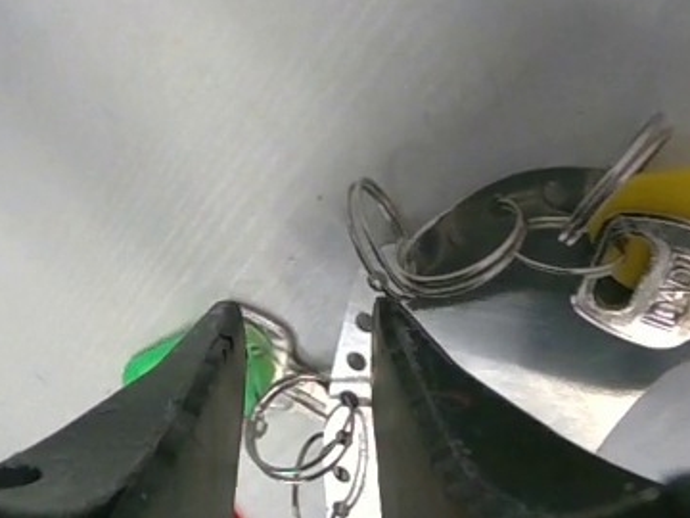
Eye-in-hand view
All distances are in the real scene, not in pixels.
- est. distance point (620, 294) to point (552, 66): 1.5 inches
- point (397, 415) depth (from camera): 4.0 inches
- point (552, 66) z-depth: 5.1 inches
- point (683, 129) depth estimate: 4.9 inches
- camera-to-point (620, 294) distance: 5.4 inches
